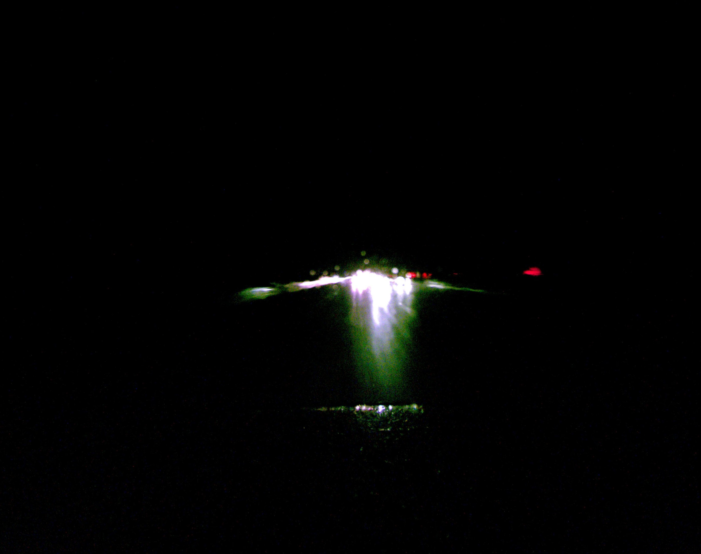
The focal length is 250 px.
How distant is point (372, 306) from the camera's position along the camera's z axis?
43.6 feet

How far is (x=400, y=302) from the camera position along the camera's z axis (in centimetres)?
1462

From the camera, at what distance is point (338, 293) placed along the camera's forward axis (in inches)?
960

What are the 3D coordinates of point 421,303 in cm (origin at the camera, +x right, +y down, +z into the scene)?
(393, 135, 1388)

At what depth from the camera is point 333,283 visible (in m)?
51.7

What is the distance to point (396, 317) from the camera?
9653mm

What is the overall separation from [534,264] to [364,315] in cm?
5774

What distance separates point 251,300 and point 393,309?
741cm

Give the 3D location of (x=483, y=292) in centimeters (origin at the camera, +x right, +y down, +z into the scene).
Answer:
(1088, 105, 2028)

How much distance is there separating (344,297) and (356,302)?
3.58 m

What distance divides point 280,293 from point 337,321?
981cm

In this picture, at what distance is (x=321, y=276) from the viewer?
46.4m

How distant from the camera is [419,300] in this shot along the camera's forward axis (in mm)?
15715

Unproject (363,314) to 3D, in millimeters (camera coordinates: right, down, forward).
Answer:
(498, 1511, 10708)

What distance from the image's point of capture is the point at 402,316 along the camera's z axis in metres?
9.87

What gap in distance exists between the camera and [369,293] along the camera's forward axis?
22815 millimetres
